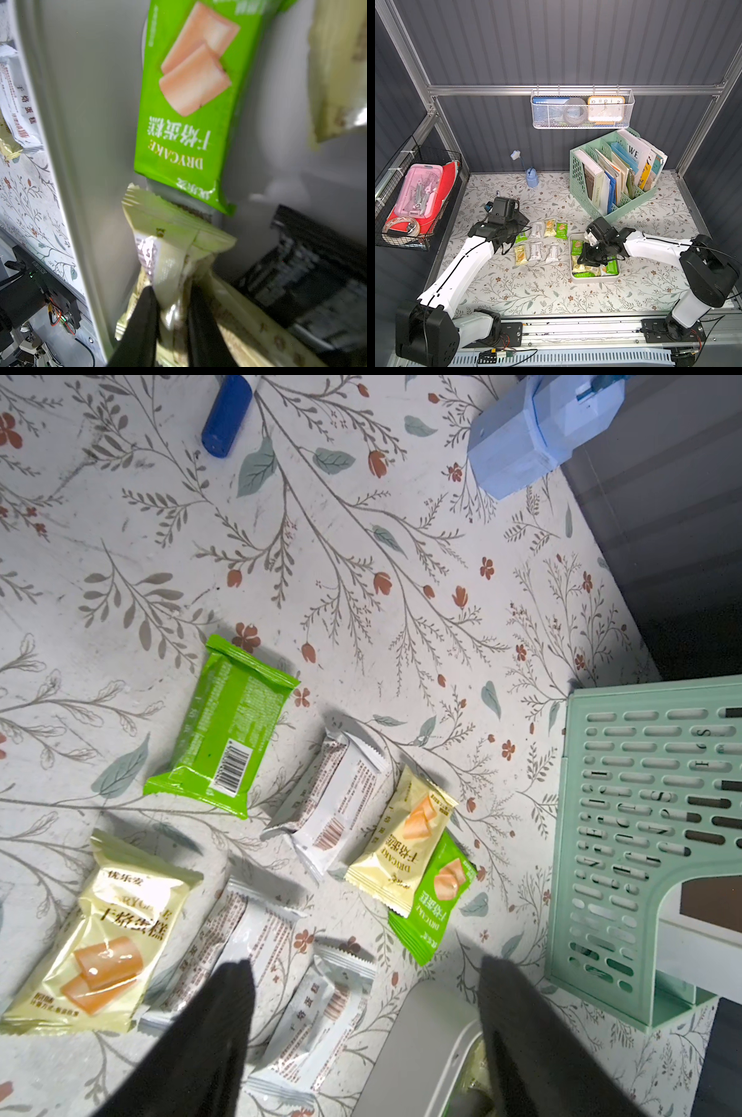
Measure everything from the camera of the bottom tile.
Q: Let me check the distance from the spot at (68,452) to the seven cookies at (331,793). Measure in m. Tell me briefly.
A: Between the spot at (68,452) and the seven cookies at (331,793), the distance is 0.200 m.
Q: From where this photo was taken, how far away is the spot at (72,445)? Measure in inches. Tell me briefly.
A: The spot at (72,445) sits 7.5 in from the camera.
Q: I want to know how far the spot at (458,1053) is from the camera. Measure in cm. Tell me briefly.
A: The distance between the lens and the spot at (458,1053) is 26.2 cm.
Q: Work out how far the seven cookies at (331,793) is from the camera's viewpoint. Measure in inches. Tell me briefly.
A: The camera sees the seven cookies at (331,793) at a depth of 9.6 in.
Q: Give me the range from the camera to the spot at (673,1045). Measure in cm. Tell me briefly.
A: Seen from the camera, the spot at (673,1045) lies at a depth of 55.4 cm.
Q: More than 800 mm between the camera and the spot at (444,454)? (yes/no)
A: No
